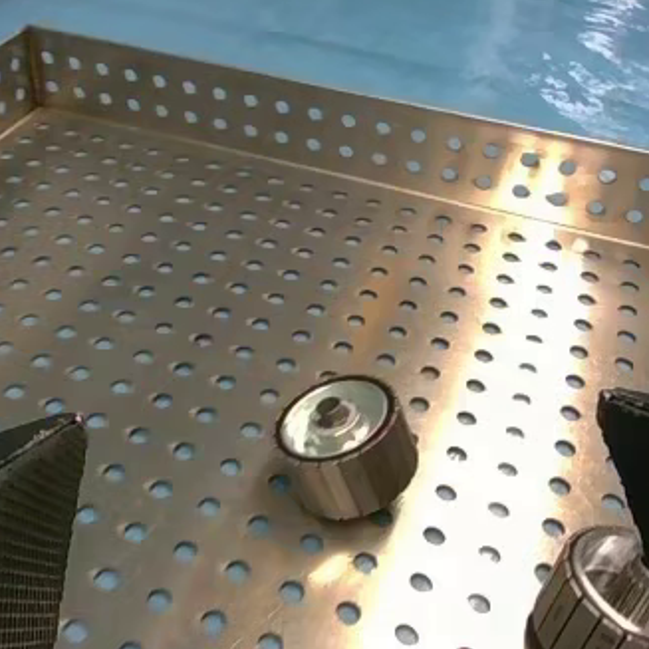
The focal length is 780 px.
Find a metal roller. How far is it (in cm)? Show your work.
Pixel: (344, 437)
Edges: (319, 386), (374, 508)
Span in the image = sqrt((374 - 319)^2 + (508 - 386)^2) = 134 px
True span ≈ 3.6 cm
Depth = focal length * true span / span in the image = 780 * 3.6 / 134 = 21.0 cm
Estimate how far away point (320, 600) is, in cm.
19.5
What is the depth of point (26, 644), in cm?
8.1
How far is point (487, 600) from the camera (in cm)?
19.7
